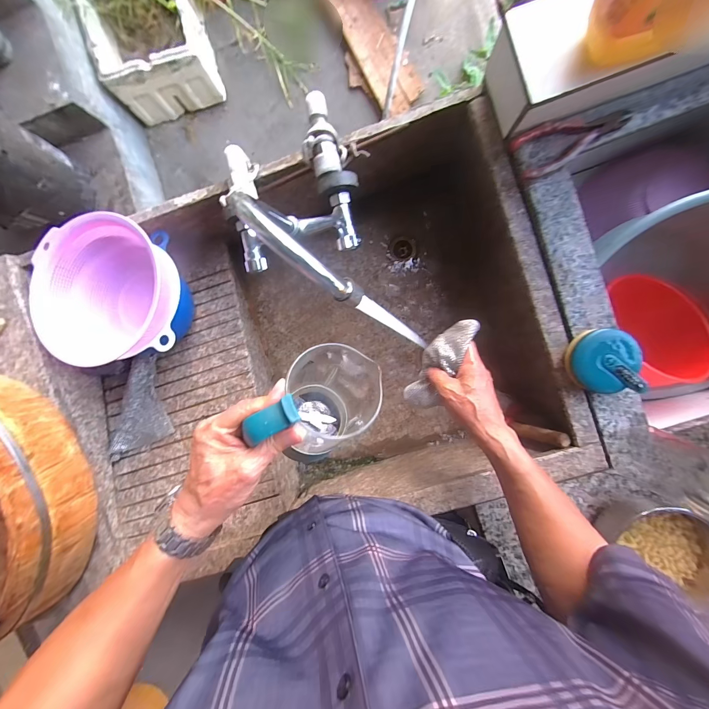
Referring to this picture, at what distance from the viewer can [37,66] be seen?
99.7 centimetres

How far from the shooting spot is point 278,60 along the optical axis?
120.9 cm

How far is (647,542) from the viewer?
1.405ft

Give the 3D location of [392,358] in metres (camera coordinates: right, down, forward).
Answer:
(0.082, 0.008, 0.691)

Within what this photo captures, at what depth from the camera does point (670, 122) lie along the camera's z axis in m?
0.555

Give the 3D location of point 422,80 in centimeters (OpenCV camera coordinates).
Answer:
(25.8, -103.4, 120.0)

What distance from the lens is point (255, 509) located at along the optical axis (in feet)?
1.764

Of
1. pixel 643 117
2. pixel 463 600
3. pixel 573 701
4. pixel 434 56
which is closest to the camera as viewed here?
pixel 573 701

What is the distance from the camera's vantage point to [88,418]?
56.9 centimetres

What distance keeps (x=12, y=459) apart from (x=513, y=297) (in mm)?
761

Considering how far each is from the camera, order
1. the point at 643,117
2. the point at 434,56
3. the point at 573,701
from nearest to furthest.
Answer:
the point at 573,701 → the point at 643,117 → the point at 434,56

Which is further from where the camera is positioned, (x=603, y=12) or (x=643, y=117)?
(x=643, y=117)

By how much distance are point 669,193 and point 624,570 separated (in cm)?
58.6

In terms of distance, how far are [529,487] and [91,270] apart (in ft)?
2.416

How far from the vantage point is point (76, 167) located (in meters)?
1.065

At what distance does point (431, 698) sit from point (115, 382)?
68.8cm

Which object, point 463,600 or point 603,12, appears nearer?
point 463,600

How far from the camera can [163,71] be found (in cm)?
109.9

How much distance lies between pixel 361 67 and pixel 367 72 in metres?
0.026

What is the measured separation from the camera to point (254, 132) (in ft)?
4.229

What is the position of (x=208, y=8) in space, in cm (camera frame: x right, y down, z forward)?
(-55.5, -131.6, 120.8)

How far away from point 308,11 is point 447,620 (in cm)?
172.4

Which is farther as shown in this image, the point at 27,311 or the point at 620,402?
the point at 27,311
